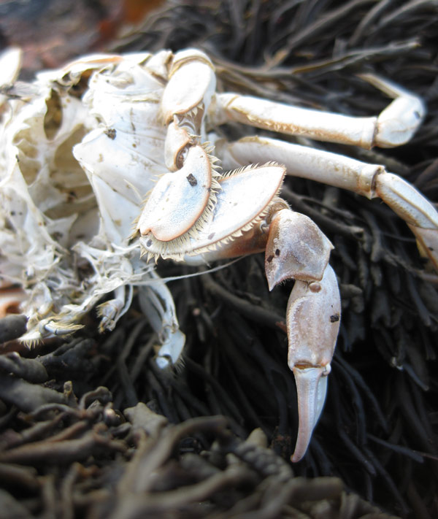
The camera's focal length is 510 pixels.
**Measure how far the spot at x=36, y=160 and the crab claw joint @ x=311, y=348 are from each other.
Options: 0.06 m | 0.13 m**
0.06 m

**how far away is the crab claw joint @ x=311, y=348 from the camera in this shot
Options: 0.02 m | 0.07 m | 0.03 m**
0.07 m

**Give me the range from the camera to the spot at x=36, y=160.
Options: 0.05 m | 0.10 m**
0.10 m

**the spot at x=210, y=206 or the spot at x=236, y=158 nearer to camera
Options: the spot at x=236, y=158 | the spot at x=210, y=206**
the spot at x=210, y=206

